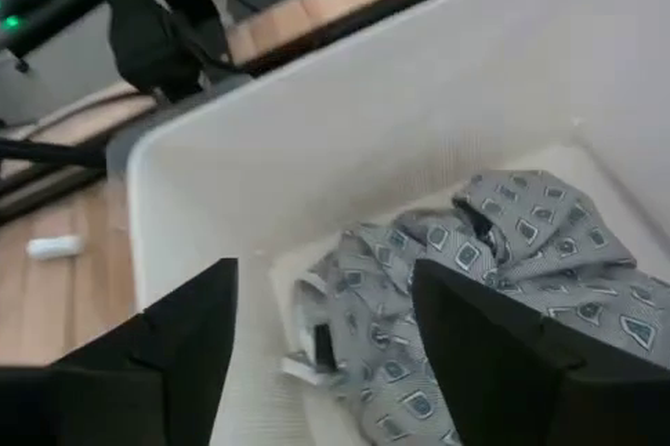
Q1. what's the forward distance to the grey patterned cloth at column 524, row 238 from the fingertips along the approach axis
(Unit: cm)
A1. 18.9 cm or so.

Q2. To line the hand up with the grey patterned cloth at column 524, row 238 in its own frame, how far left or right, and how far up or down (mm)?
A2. Move the gripper 159 mm right and 81 mm down.

